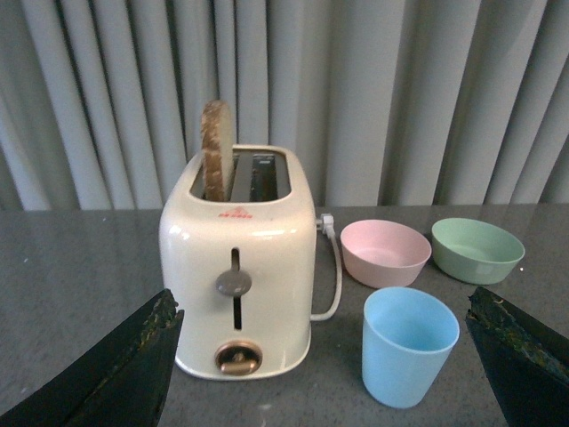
Operator: Where's the pink bowl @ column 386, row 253 relative to the claw, left or right? Reply in plain English.
Robot: The side of the gripper that the pink bowl is on is the right.
Operator: Which way should you move, and how far in each direction, so you point directly at the cup @ column 412, row 331? Reply in plain English.
Robot: The lateral and vertical move bringing the gripper in line with the cup @ column 412, row 331 is 10.9 cm to the right and 18.3 cm down.
Operator: How far in front of the tool tip does the pink bowl sit along the gripper's axis, ignoring sideways offset? Reply in plain English.
Robot: To be level with the pink bowl, the gripper must still advance 34.1 cm.
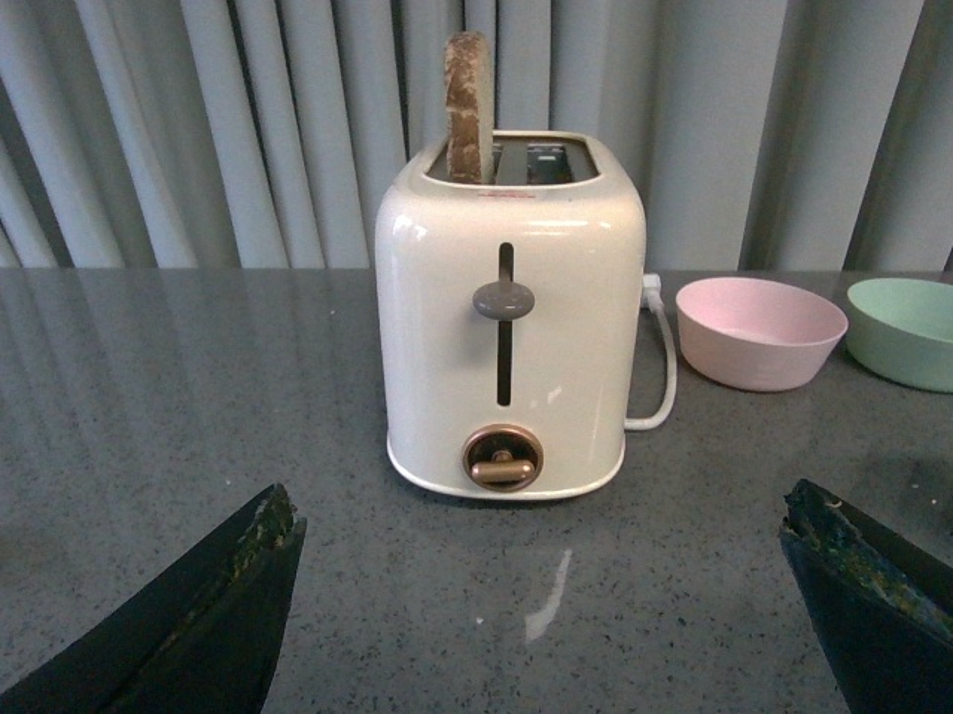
Operator: Where's the pink bowl @ column 742, row 319 relative to the claw, left or right? Reply in plain English.
Robot: The side of the gripper that the pink bowl @ column 742, row 319 is on is the right.
Operator: How far in front of the tool tip does the green bowl @ column 918, row 345 sit along the gripper's axis, ignoring sideways offset? Reply in plain English.
Robot: To be level with the green bowl @ column 918, row 345, the gripper must still advance 27.5 cm.
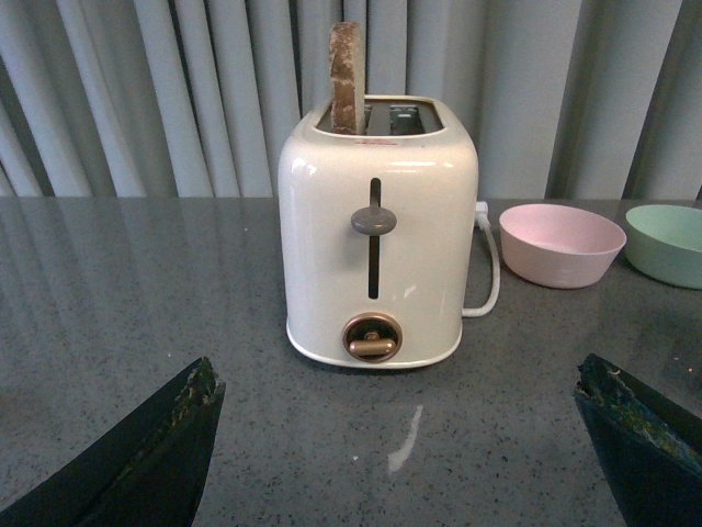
Operator: Where's the pink bowl @ column 578, row 242 relative to the claw, left or right? Reply in plain English.
Robot: The side of the gripper that the pink bowl @ column 578, row 242 is on is the right.
Operator: How far in front of the tool tip does the green bowl @ column 669, row 264 sit along the gripper's axis, ignoring sideways offset? Reply in plain English.
Robot: To be level with the green bowl @ column 669, row 264, the gripper must still advance 28.1 cm.
